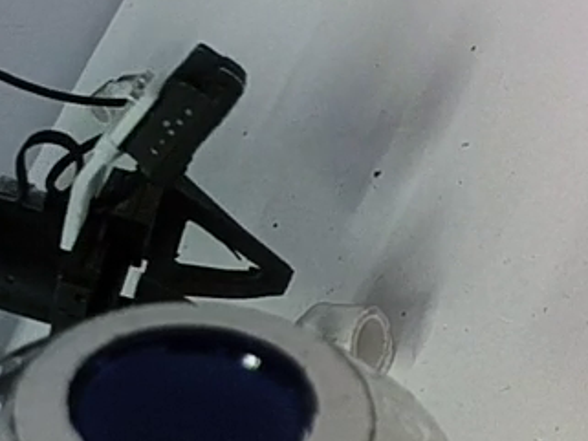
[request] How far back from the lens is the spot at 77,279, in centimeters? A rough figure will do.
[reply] 23 cm
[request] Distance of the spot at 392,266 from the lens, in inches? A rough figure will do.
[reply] 13 in
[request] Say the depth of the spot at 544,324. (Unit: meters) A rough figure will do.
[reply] 0.27 m
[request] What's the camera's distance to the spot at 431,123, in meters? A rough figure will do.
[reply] 0.36 m
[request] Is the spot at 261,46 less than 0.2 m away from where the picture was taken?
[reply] no
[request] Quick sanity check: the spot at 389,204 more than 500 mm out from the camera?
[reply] no
